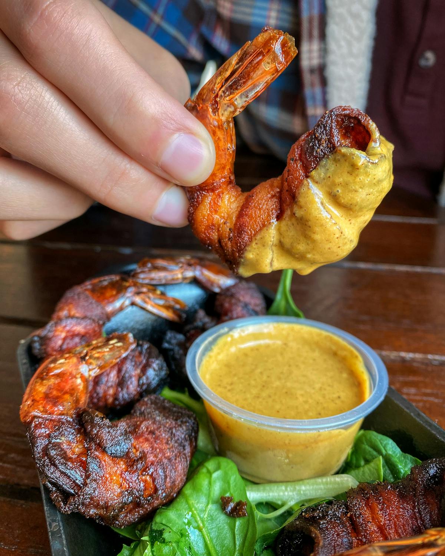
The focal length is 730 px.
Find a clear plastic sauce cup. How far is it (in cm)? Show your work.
Location: (282, 434)
Edges: (204, 403), (358, 428)
Apparent size = sqrt((358 - 204)**2 + (428 - 403)**2) = 156 px
Physical size ~ 5.2 cm
Depth = focal length * physical size / apparent size = 730 * 5.2 / 156 = 24.3 cm
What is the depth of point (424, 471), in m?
0.208
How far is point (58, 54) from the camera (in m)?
0.218
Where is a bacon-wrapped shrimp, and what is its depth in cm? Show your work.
Location: (307, 179)
Edges: (243, 46), (315, 266)
Apparent size = sqrt((315 - 243)**2 + (266 - 46)**2) = 231 px
Physical size ~ 6.9 cm
Depth = focal length * physical size / apparent size = 730 * 6.9 / 231 = 21.8 cm
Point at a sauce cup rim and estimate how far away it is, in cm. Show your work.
Location: (277, 422)
Edges: (185, 363), (385, 390)
Apparent size = sqrt((385 - 185)**2 + (390 - 363)**2) = 202 px
Physical size ~ 7.0 cm
Depth = focal length * physical size / apparent size = 730 * 7.0 / 202 = 25.3 cm
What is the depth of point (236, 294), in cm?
30.7
